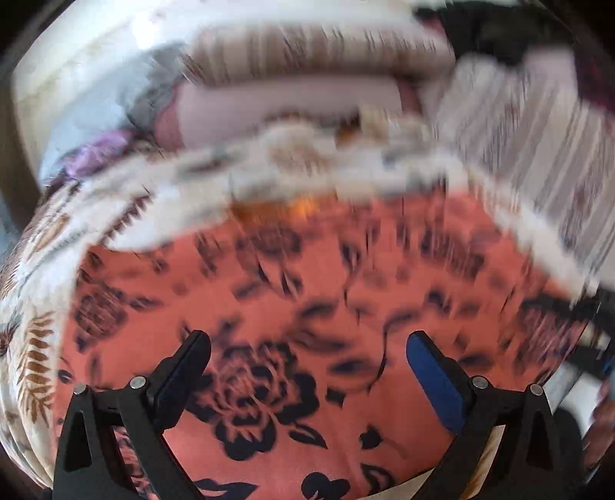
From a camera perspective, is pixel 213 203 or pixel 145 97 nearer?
pixel 213 203

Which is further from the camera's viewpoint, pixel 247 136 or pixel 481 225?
pixel 247 136

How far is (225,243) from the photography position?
211 mm

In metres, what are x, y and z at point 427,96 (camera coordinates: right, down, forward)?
(0.384, -0.532, 0.532)

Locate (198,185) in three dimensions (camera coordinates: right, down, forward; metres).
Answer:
(-0.172, -0.126, 0.334)

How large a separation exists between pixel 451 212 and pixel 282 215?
19.9 cm

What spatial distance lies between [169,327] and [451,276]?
21.8 centimetres

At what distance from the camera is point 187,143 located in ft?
1.609

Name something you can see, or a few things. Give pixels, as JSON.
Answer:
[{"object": "cream leaf-patterned blanket", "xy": [46, 308]}]

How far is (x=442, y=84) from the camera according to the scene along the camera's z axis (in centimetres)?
47.5

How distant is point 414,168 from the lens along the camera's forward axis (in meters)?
0.372

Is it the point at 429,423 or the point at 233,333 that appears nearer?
the point at 429,423

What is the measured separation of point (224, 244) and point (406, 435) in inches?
7.99

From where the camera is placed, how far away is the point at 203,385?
11.3cm

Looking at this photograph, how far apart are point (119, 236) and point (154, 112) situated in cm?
43.8

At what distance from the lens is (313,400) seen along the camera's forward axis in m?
0.108

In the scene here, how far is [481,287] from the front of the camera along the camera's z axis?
161 mm

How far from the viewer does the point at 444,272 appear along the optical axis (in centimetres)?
17.4
